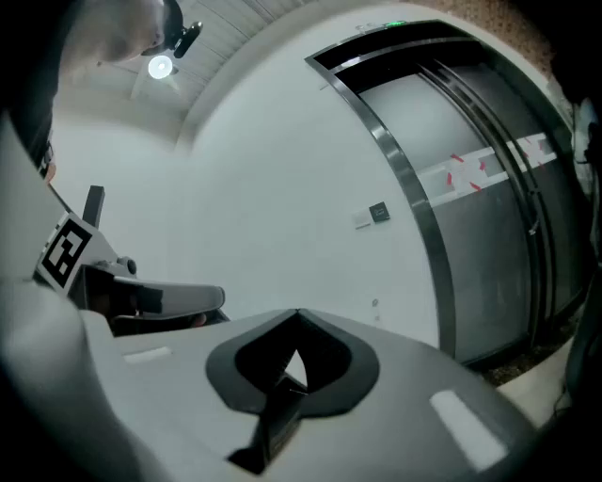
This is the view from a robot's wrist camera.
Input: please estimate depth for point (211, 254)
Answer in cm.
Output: Approximately 145.2 centimetres
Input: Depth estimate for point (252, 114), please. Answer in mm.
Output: Approximately 1314 millimetres
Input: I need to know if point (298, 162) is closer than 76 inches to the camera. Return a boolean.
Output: True
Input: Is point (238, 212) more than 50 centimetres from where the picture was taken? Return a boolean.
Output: True
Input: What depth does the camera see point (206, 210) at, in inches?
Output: Approximately 61.5 inches
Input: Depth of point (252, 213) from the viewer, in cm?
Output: Approximately 114.8 centimetres
